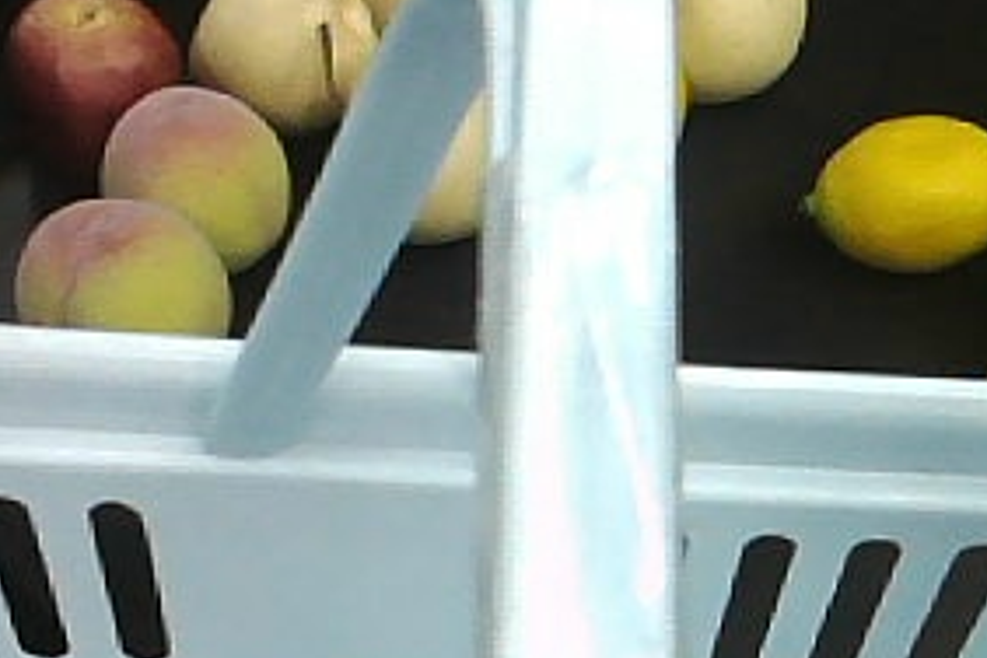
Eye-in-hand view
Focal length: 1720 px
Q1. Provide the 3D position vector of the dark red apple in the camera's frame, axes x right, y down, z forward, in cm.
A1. (-19.8, -22.2, 73.8)

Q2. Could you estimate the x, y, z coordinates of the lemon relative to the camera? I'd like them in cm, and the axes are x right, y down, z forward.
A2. (14.6, -15.4, 70.9)

